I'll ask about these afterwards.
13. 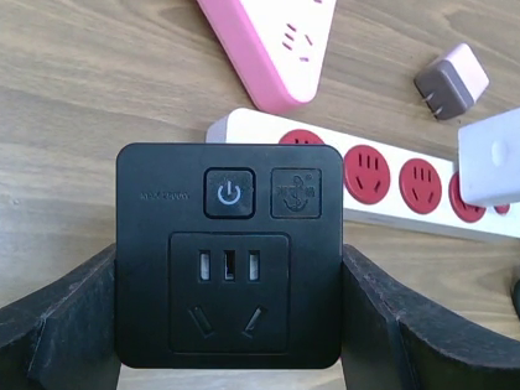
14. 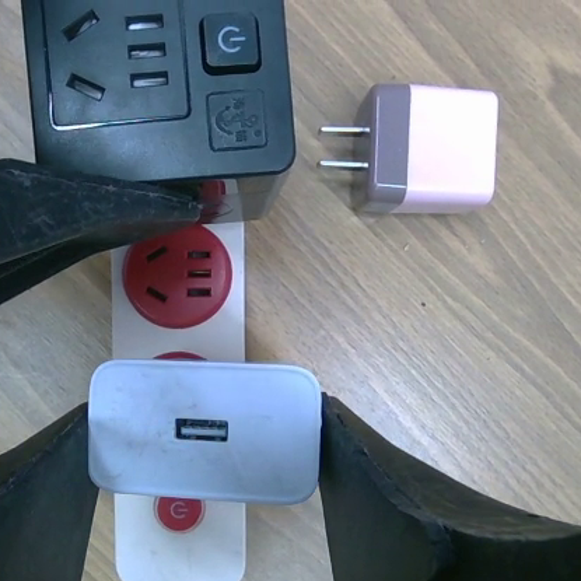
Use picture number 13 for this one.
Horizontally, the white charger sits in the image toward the right.
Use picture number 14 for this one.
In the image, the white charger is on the left.
